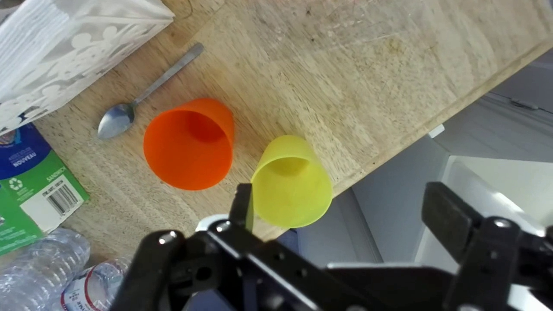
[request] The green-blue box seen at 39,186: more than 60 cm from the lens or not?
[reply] no
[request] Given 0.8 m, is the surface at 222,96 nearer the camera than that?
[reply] yes
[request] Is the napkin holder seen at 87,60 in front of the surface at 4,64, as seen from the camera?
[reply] no
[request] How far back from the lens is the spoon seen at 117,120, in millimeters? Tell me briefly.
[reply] The z-distance from the camera to the spoon seen at 117,120 is 334 mm.
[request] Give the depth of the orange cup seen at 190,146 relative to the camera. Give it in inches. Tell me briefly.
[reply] The orange cup seen at 190,146 is at a depth of 13.2 in.
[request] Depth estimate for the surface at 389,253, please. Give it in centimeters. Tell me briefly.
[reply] The range from the camera to the surface at 389,253 is 65.0 cm.
